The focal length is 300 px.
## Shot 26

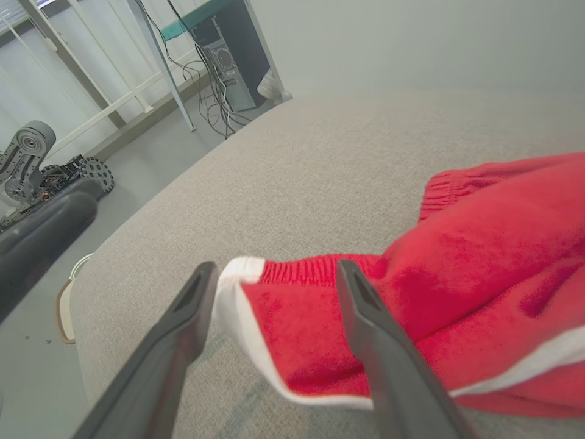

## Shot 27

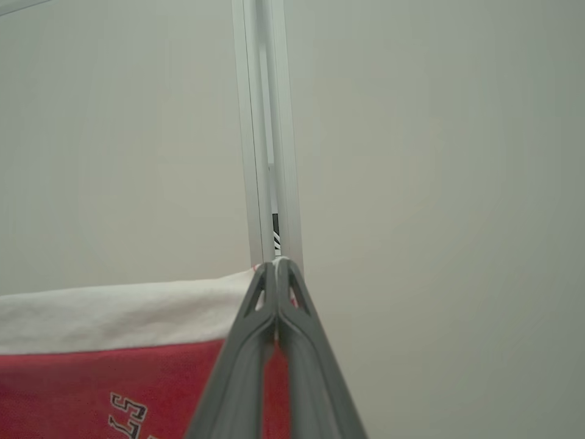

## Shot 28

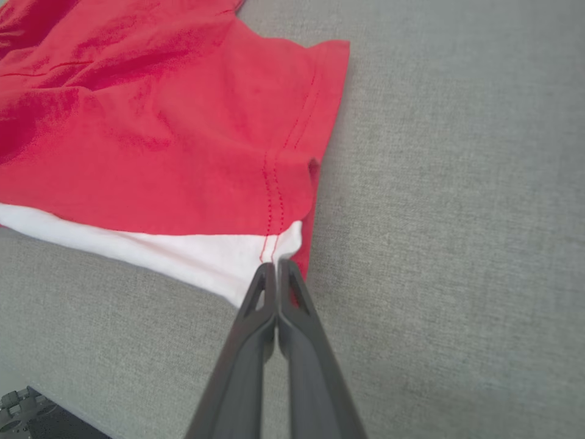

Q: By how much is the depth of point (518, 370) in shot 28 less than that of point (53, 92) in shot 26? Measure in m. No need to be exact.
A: 1.5 m
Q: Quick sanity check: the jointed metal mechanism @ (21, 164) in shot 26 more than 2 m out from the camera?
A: No
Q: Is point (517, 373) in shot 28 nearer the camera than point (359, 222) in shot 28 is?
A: Yes
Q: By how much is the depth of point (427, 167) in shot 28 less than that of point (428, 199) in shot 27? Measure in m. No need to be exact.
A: 0.3 m
